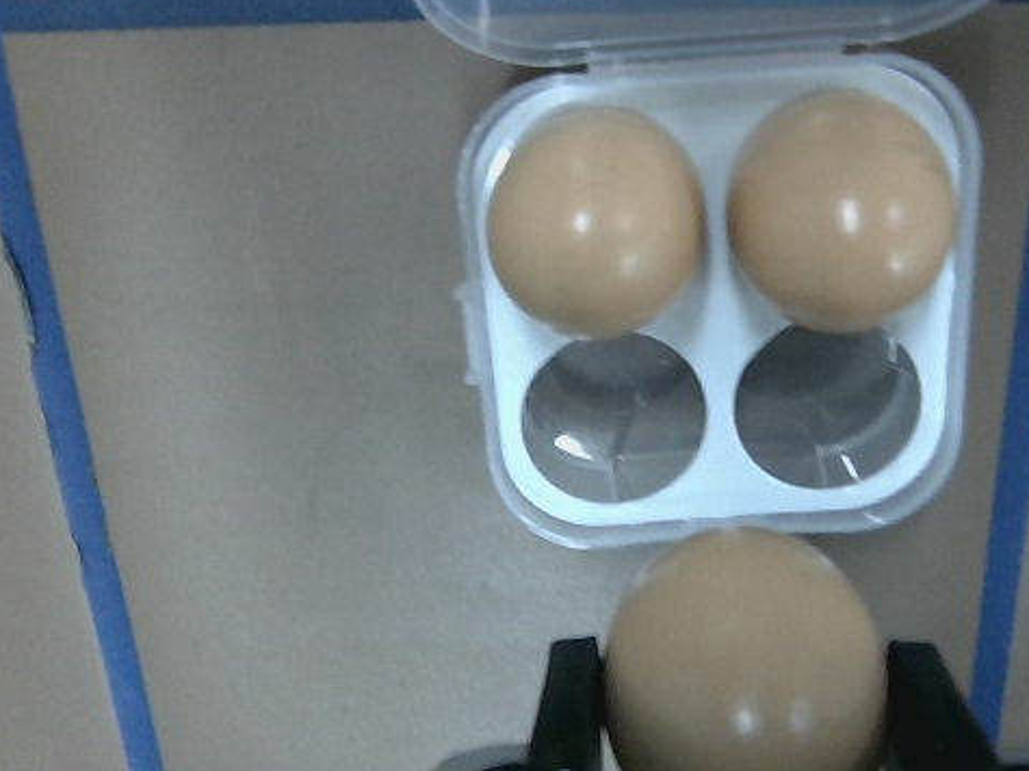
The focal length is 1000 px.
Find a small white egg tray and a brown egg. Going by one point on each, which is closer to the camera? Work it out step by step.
Small white egg tray: at (715, 505), depth ≈ 22.5 cm
Brown egg: at (748, 683), depth ≈ 12.9 cm
Depths: 12.9 < 22.5
Closer to the camera: brown egg
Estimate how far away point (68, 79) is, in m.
0.218
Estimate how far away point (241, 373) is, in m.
0.242
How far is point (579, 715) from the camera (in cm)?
12.8
